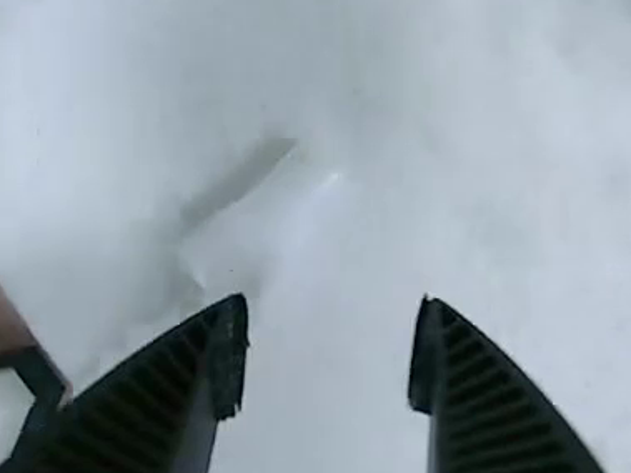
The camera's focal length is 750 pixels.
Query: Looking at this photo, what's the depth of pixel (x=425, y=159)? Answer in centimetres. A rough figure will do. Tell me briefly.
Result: The camera sees pixel (x=425, y=159) at a depth of 17 centimetres.
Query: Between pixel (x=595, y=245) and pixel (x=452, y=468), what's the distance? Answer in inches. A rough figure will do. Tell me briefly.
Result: A string stretched from pixel (x=595, y=245) to pixel (x=452, y=468) would measure 4 inches.
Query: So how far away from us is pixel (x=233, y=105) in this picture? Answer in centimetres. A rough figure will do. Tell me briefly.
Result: The distance from the camera to pixel (x=233, y=105) is 18 centimetres.
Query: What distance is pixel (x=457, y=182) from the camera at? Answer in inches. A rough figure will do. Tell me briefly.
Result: The camera is separated from pixel (x=457, y=182) by 7 inches.
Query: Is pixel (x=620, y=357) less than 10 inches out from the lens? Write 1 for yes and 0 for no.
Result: 1
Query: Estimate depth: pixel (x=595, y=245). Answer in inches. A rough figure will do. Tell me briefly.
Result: In this image, the depth of pixel (x=595, y=245) is roughly 7 inches.
